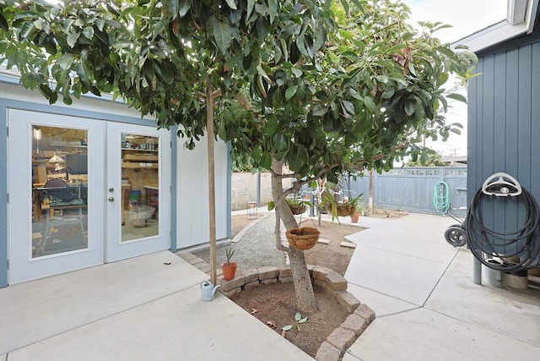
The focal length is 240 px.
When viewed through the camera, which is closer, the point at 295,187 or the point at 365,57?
the point at 365,57

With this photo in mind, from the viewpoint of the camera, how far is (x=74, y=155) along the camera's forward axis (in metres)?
2.96

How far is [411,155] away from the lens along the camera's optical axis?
2172 millimetres

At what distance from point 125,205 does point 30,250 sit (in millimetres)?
1020

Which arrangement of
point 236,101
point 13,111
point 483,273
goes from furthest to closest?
1. point 483,273
2. point 13,111
3. point 236,101

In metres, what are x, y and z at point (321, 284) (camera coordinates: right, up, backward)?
(0.51, -1.03, -2.42)

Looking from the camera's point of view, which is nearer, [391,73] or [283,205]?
[391,73]

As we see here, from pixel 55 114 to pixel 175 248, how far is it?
224 cm

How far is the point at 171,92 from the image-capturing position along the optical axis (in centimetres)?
166

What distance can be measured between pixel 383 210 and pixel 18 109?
8.78 meters

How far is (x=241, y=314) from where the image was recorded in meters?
1.94

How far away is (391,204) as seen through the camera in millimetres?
8234

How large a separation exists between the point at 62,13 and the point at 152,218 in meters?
2.96

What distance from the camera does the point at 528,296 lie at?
2.53 meters

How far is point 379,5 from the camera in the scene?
160 cm

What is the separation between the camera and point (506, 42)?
93.6 inches

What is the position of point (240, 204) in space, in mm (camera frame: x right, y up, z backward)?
(-1011, -820, -8477)

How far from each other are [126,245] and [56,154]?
4.53ft

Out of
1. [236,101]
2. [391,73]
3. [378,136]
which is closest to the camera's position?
[391,73]

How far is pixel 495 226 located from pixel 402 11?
2.37m

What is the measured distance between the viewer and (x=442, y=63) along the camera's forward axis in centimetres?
129

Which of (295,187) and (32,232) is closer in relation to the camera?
(295,187)

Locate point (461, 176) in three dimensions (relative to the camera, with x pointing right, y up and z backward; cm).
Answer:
(545, 12, -693)
